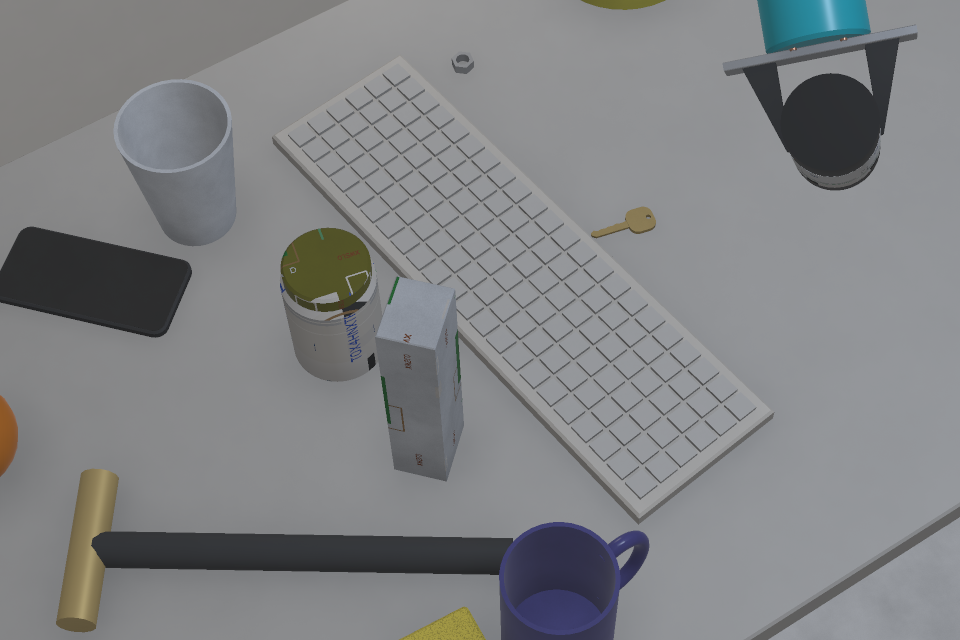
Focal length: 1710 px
Give the depth of the surface at (583, 35) relative to the camera.
1: 6.48 meters 2: 1.42 meters 3: 3.03 meters 4: 0.67 meters
Answer:
2
I'd like the distance from the camera to the keyboard at (526, 287).
1: 2.78 meters 2: 0.27 meters 3: 1.27 meters 4: 0.58 meters
Answer:
3
Is distance camera to the mug at (565, 582) smaller than 2.7 meters?
1: Yes 2: No
Answer:
1
Find out if the key at (631, 223) is farther than 3 meters from the camera
1: No 2: Yes
Answer:
1
What is the depth value of the nut at (460, 58)?
1: 0.91 meters 2: 3.34 meters 3: 2.17 meters 4: 1.41 meters
Answer:
4
Let me know the depth of the surface at (838, 578).
1: 1.80 meters 2: 0.75 meters 3: 1.16 meters 4: 0.49 meters
Answer:
3
depth from camera for the surface at (543, 294)
1: 1.27 meters 2: 2.45 meters
Answer:
1
